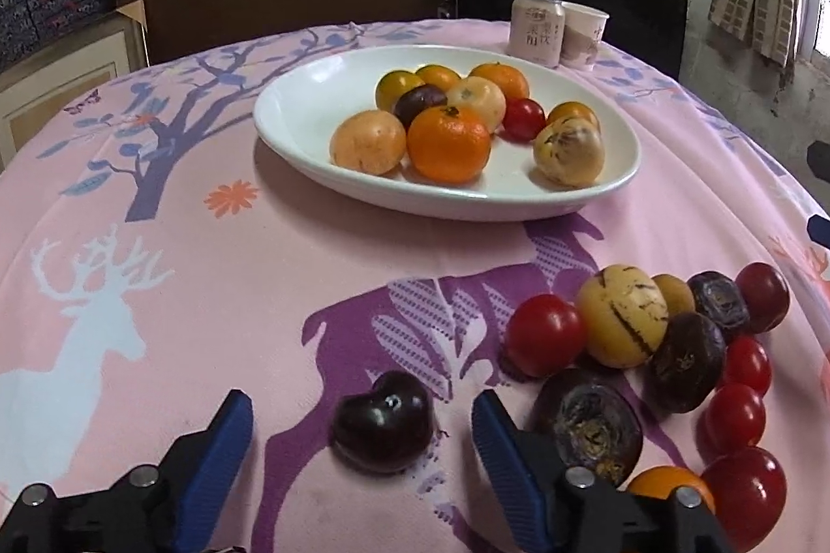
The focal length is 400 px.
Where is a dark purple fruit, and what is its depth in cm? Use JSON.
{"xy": [384, 422], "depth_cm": 11.3}
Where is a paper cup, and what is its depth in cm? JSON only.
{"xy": [584, 36], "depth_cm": 35.6}
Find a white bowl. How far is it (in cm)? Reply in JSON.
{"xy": [302, 129], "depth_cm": 24.4}
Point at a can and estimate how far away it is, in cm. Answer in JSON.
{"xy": [535, 29], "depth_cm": 35.0}
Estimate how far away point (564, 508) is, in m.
0.07
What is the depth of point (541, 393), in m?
0.12
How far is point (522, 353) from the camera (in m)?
0.13
